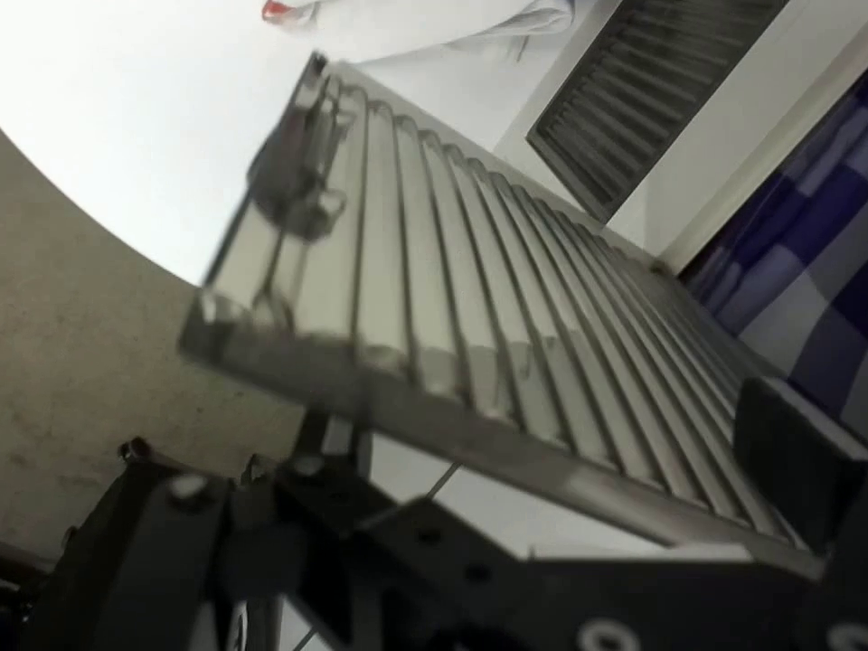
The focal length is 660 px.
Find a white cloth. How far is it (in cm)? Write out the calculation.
Position in the image: (363, 30)
Edges: (292, 31), (561, 31)
Span in pixels = 561 - 292 = 269 px
Physical span ≈ 20.7 cm
Distance from the camera = focal length * physical span / span in pixels = 660 * 20.7 / 269 = 50.8 cm
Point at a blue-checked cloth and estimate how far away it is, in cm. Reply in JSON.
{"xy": [849, 274], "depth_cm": 31.6}
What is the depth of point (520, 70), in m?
0.569
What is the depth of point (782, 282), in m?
0.310
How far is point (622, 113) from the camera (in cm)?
42.9
